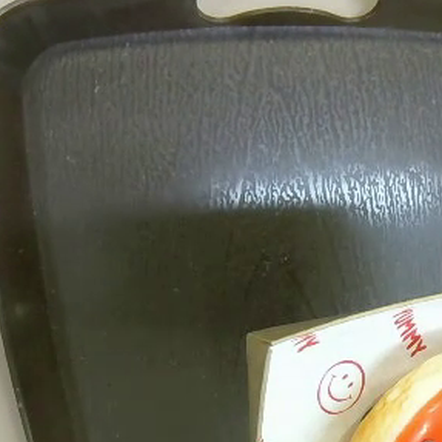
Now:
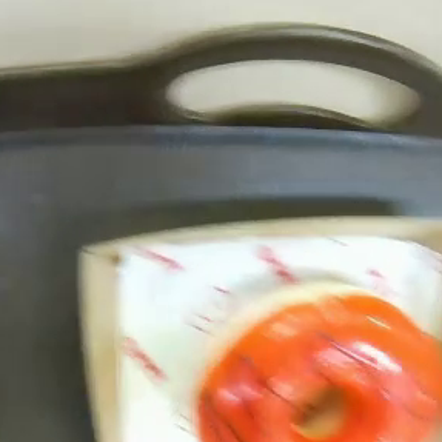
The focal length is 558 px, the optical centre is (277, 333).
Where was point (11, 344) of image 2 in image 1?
[69, 213]
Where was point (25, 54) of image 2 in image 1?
out of view
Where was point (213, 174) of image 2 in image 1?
[228, 65]
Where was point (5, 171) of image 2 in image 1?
[63, 73]
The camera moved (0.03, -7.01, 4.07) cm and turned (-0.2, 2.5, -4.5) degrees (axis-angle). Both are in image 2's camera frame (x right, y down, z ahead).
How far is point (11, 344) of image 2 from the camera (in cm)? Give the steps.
In image 1: (69, 213)
Lens distortion: too large to triangulate
Depth by eye ~ 20.2 cm
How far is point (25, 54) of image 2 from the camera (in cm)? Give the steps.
In image 1: out of view, so can't triangulate
Depth by eye ~ 16.9 cm
